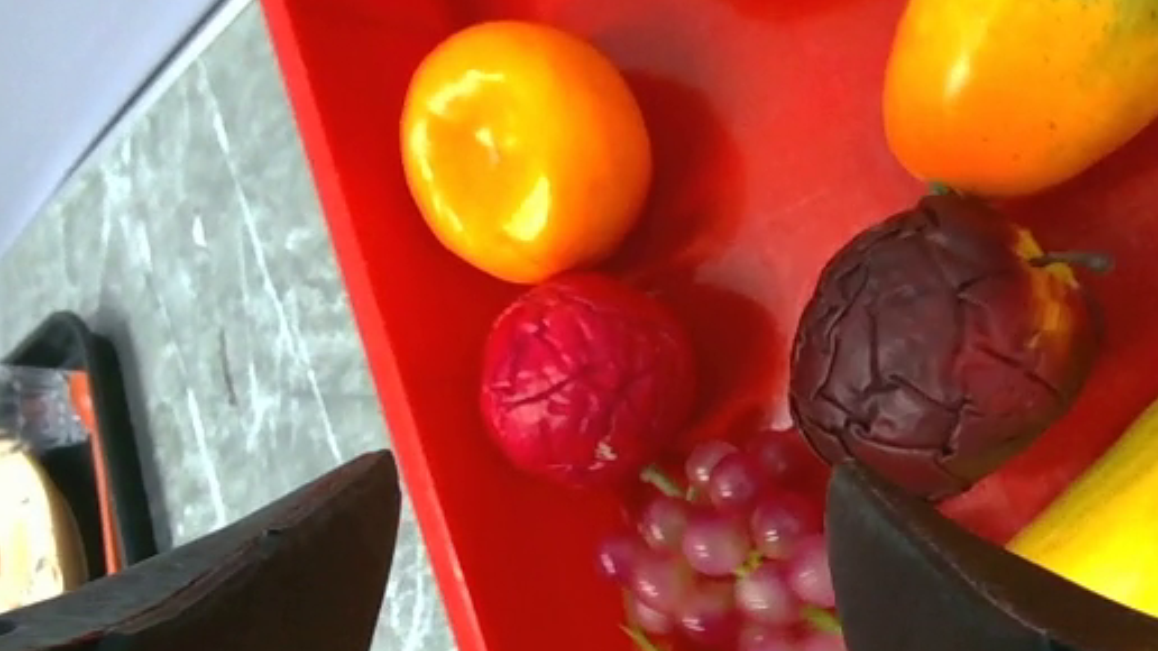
Would the fruit seen at (521, 126) go between two walls 100 millimeters apart? Yes or no?
yes
